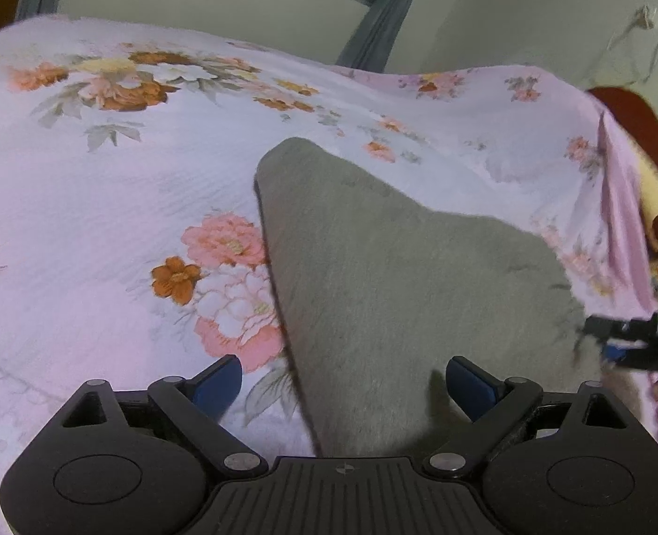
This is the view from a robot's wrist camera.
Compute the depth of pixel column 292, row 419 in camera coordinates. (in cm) 13.7
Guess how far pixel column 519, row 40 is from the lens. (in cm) 129.6
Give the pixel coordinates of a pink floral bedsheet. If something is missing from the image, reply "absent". column 111, row 187
